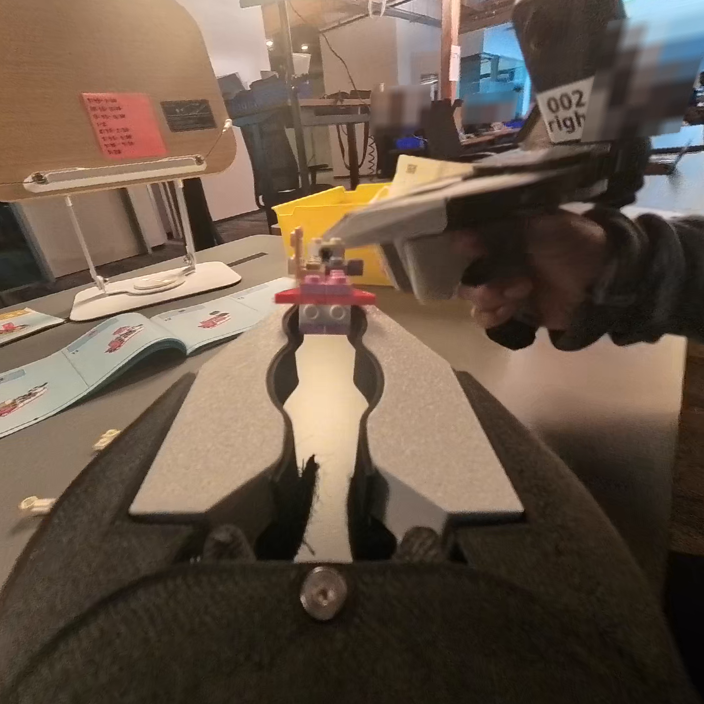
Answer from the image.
How far does the camera sit from the surface at (62, 503)? Tell me briefly. The surface at (62, 503) has a depth from the camera of 6.3 cm.
What distance separates the surface at (86, 600) from the camera? Tell me briefly. The range from the camera to the surface at (86, 600) is 5.2 cm.
How far away from the viewer does the surface at (446, 380) sit? Tell me briefly. The surface at (446, 380) appears at a camera distance of 9.5 cm.
What is the Euclidean distance between the surface at (541, 223) and the surface at (62, 503)? Tell me briefly. As the crow flies, the surface at (541, 223) to the surface at (62, 503) is 22.4 cm.
Find the real distance, not the image one, between the surface at (230, 132) and the surface at (446, 380). Tell me briefly. Straight-line distance, the surface at (230, 132) to the surface at (446, 380): 60.1 cm.
If I'm looking through this camera, how far away is the surface at (375, 503)? Tell me briefly. The surface at (375, 503) appears at a camera distance of 7.6 cm.
